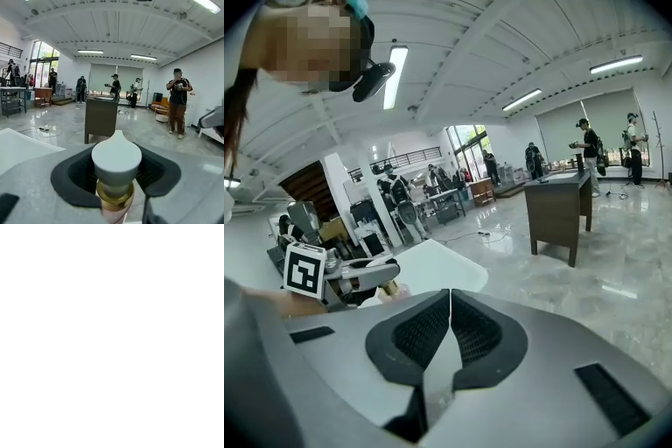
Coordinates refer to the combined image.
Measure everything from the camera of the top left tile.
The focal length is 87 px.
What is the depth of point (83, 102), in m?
4.584
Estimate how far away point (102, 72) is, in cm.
482.4
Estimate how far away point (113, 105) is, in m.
1.234
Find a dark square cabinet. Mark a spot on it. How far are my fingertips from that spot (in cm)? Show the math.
Where the fingertips would meet: pixel (121, 140), depth ≈ 11.0 cm
Dark square cabinet: pixel (101, 118), depth ≈ 126.6 cm
Forward = object depth − fingertip depth = 126.6 − 11.0 = 115.6 cm
Right of the fingertips ≈ -21.5 cm
Down from the fingertips ≈ 22.3 cm
Distance = √(forward² + right² + down²) = √(115.6² + (-21.5)² + 22.3²) = 119.7 cm
